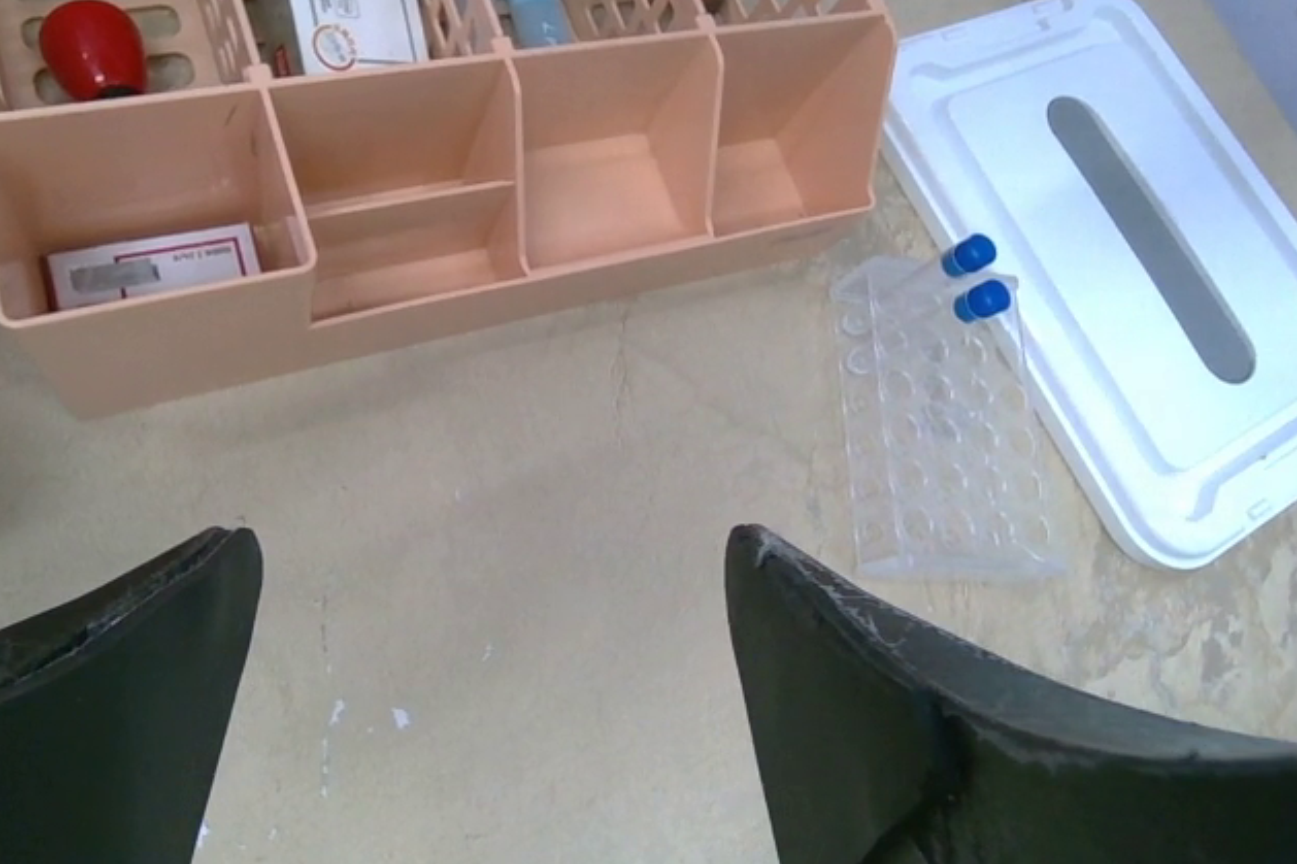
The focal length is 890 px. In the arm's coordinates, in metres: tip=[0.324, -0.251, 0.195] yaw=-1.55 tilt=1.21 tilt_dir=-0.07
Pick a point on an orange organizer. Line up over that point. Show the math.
Orange organizer: at (431, 297)
Spot straight below the gripper: (382, 648)
Error right in the image ≈ 0.005 m
Error up in the image ≈ 0.114 m
Image right, in the arm's axes = (cos(yaw), sin(yaw)) = (cos(-1.55), sin(-1.55)) = (0.021, -1.000)
Image up, in the arm's axes = (-sin(yaw), cos(yaw)) = (1.000, 0.021)
Move = error right × image right + error up × image up = 0.005 × (0.021, -1.000) + 0.114 × (1.000, 0.021) = (0.114, -0.003) m
New position = tip + move = (0.324, -0.251) + (0.114, -0.003) = (0.438, -0.254) m
Length of the move = √(0.114² + (-0.003)²) = 0.114 m
Lined up before moving (within 0.02 m)? 0.114 ≥ 0.02, so no
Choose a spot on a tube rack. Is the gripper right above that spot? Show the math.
Tube rack: at (947, 421)
Spot straight below the gripper: (382, 648)
Error right in the image ≈ 0.248 m
Error up in the image ≈ 0.106 m
Image right, in the arm's axes = (cos(yaw), sin(yaw)) = (cos(-1.55), sin(-1.55)) = (0.021, -1.000)
Image up, in the arm's axes = (-sin(yaw), cos(yaw)) = (1.000, 0.021)
Move = error right × image right + error up × image up = 0.248 × (0.021, -1.000) + 0.106 × (1.000, 0.021) = (0.111, -0.246) m
New position = tip + move = (0.324, -0.251) + (0.111, -0.246) = (0.435, -0.497) m
Length of the move = √(0.111² + (-0.246)²) = 0.270 m
Lined up (within 0.02 m)? 0.270 ≥ 0.02, so no
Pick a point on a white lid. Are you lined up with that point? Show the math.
White lid: at (999, 143)
Spot straight below the gripper: (382, 648)
Error right in the image ≈ 0.290 m
Error up in the image ≈ 0.251 m
Image right, in the arm's axes = (cos(yaw), sin(yaw)) = (cos(-1.55), sin(-1.55)) = (0.021, -1.000)
Image up, in the arm's axes = (-sin(yaw), cos(yaw)) = (1.000, 0.021)
Move = error right × image right + error up × image up = 0.290 × (0.021, -1.000) + 0.251 × (1.000, 0.021) = (0.257, -0.285) m
New position = tip + move = (0.324, -0.251) + (0.257, -0.285) = (0.581, -0.536) m
Length of the move = √(0.257² + (-0.285)²) = 0.384 m
Lined up (within 0.02 m)? 0.384 ≥ 0.02, so no
